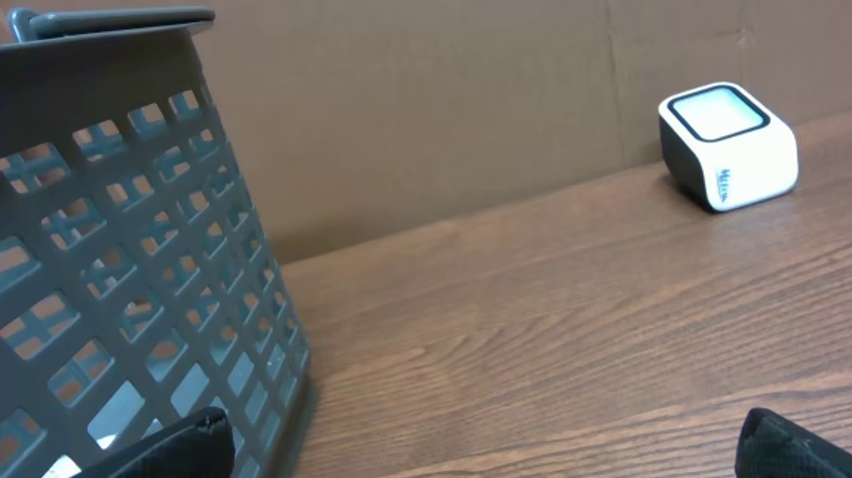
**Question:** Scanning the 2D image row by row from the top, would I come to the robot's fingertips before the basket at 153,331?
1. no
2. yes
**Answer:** 1. no

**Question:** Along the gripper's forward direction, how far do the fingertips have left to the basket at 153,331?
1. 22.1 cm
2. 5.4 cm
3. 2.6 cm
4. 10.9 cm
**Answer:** 4. 10.9 cm

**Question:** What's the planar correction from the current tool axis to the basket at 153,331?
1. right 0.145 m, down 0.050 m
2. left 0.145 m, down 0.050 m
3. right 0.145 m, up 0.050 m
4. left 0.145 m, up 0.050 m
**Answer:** 2. left 0.145 m, down 0.050 m

